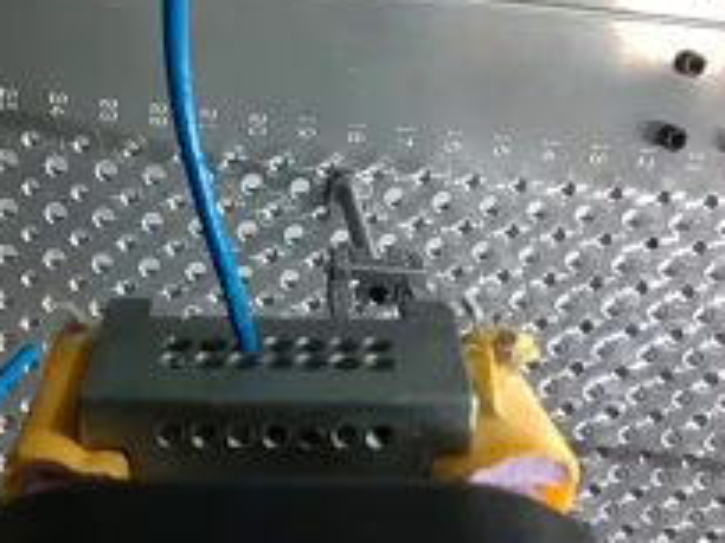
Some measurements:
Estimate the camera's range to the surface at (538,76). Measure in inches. It's about 17.9 in away.
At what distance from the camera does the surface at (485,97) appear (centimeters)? About 45.7 cm from the camera.
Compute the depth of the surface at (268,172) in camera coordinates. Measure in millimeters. Somewhere near 460 mm.
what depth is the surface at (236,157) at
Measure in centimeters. 45.7 cm or so.
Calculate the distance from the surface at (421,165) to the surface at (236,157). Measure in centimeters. roughly 7.9 cm
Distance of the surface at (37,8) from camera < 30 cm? no
